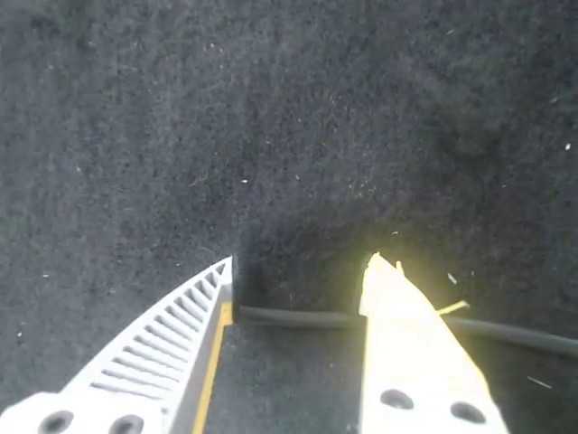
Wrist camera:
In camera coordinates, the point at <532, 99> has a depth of 11.6 centimeters.
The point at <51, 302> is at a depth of 13.4 centimeters.
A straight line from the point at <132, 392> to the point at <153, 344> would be 1.3 centimeters long.
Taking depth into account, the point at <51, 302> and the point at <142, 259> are 3.4 centimeters apart.
